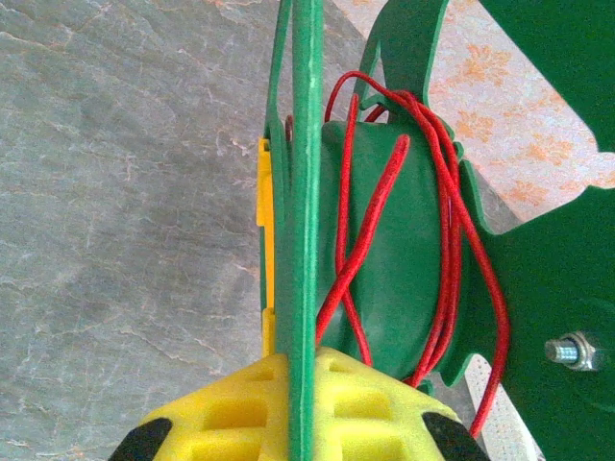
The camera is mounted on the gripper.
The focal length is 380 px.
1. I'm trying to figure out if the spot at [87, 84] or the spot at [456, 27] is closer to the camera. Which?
The spot at [87, 84].
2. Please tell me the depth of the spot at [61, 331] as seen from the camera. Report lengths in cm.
30.2 centimetres.
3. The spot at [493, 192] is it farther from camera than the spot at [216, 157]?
Yes.
